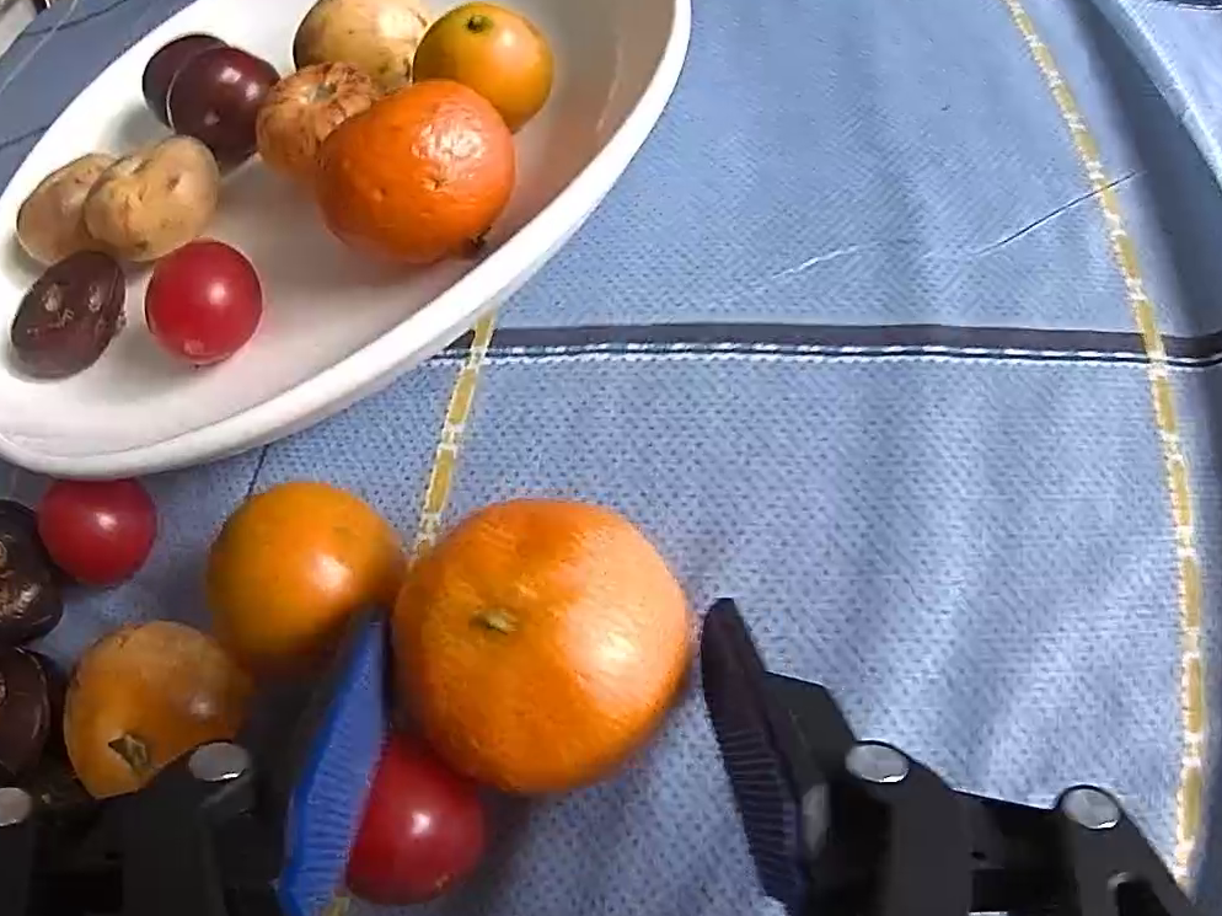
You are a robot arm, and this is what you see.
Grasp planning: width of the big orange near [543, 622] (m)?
0.044 meters

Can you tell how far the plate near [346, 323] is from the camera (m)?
0.178 meters

